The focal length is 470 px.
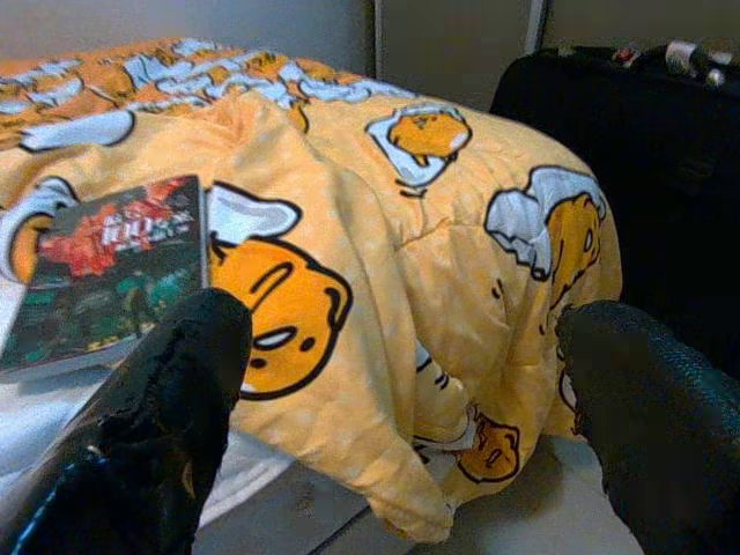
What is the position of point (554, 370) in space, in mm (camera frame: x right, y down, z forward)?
(244, 128, 623)

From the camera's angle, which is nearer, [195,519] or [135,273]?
[195,519]

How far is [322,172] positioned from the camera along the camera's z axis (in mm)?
421

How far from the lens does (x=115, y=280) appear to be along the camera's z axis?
35.8 cm

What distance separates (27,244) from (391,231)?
31.4 centimetres

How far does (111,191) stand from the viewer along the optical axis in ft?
1.600

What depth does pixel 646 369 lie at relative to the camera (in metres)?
0.074

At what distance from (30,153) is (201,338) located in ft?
1.668

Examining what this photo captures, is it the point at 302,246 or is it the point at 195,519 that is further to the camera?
the point at 302,246

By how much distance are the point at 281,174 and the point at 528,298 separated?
1.009ft

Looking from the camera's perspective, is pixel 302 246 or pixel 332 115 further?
pixel 332 115

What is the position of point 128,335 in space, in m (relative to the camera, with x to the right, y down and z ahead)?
(-0.162, 0.042, 0.315)

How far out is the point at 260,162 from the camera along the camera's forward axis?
0.440 meters

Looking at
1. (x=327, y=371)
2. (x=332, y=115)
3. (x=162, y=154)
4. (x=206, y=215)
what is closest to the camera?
(x=327, y=371)

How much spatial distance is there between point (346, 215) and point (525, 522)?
0.686m

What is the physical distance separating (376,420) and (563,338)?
24.0 centimetres

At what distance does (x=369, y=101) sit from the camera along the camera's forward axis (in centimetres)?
72.8

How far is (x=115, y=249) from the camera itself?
38.6cm

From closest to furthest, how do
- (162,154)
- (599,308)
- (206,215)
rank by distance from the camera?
(599,308)
(206,215)
(162,154)

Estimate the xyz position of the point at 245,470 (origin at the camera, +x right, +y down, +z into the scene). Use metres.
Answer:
(-0.095, 0.149, 0.358)

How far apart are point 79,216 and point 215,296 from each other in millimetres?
410

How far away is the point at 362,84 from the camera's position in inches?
32.10

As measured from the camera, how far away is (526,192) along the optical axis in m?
0.545
